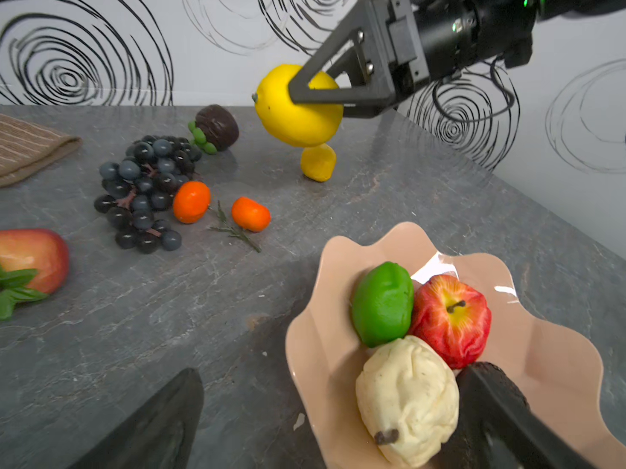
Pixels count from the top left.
Prompt: If the yellow lemon at (303,125) and the red apple at (451,311) traded places, would the yellow lemon at (303,125) end up to the right or left of the red apple at (451,311)?
Response: Right

Prompt: To guard the red apple at (451,311) against a sideways collision with the yellow lemon at (303,125), on which side of the red apple at (451,311) should a bumper go, left or right?
Response: Left

Prompt: If the photo were a map with north at the top, would the red apple at (451,311) be south of the yellow lemon at (303,125)?
Response: Yes

